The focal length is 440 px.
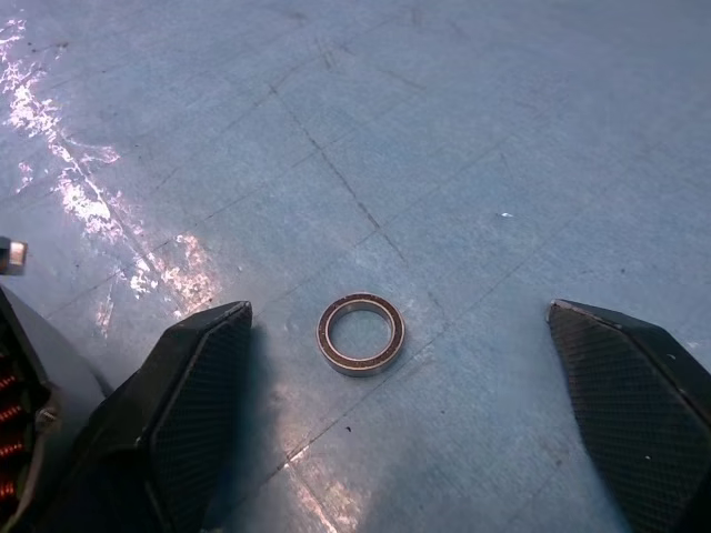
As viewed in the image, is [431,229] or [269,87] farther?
[269,87]

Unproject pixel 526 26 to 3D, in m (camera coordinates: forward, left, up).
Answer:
(0.186, -0.076, 0.103)

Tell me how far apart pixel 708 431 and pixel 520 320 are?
0.051 metres

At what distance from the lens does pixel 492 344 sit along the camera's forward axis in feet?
0.342

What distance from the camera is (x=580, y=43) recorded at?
6.91 inches

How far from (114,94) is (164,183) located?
0.062m

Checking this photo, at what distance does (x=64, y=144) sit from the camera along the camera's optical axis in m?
0.160

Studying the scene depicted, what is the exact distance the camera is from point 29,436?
0.214 ft

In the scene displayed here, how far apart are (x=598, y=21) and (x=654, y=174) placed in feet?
0.304

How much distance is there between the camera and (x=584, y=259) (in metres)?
0.117

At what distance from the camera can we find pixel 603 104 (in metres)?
0.153

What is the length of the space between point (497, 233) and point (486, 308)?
0.082 feet

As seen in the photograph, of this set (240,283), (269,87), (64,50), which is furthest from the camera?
(64,50)

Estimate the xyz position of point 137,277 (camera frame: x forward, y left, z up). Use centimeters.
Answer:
(12.3, 6.0, -0.3)

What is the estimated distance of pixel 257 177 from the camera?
14.3 centimetres

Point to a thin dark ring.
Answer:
(361, 333)

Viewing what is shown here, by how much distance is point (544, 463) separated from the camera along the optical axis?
8.8 cm

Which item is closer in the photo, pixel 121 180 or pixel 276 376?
pixel 276 376
